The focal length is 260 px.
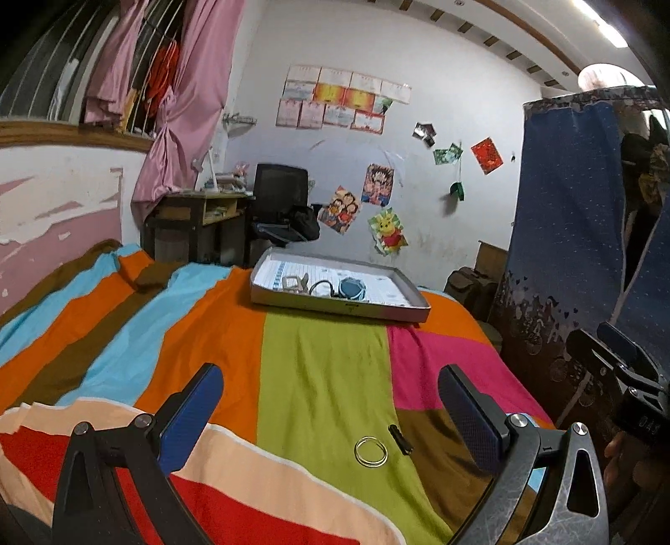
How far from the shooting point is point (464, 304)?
4.543 feet

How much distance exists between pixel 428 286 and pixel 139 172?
2572 millimetres

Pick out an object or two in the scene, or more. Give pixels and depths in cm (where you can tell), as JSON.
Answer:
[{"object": "shallow grey tray", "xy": [348, 308], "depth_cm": 46.0}, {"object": "thin ring bangle", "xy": [371, 451]}, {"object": "small dark clip", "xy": [400, 439], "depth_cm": 32.5}, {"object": "striped bedspread", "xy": [323, 369], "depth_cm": 39.1}]

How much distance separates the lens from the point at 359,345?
432mm

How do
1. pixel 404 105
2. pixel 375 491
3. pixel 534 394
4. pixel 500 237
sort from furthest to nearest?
1. pixel 500 237
2. pixel 404 105
3. pixel 534 394
4. pixel 375 491

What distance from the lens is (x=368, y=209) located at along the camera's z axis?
2.23m

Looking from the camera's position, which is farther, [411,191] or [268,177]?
[411,191]

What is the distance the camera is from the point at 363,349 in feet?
1.41

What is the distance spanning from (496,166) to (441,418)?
9.134 feet

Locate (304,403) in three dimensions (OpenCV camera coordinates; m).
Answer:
(-0.039, 0.160, 0.345)

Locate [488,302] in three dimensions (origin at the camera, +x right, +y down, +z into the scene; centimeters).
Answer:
(93.5, 6.7, 132.5)

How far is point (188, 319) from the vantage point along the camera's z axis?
42.9 centimetres

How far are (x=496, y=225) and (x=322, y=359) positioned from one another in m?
2.73

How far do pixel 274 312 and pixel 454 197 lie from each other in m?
2.38

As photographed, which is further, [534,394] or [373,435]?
[534,394]

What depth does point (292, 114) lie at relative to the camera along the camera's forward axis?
1.89 meters

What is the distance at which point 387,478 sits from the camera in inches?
10.43

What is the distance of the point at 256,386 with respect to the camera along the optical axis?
34.1cm
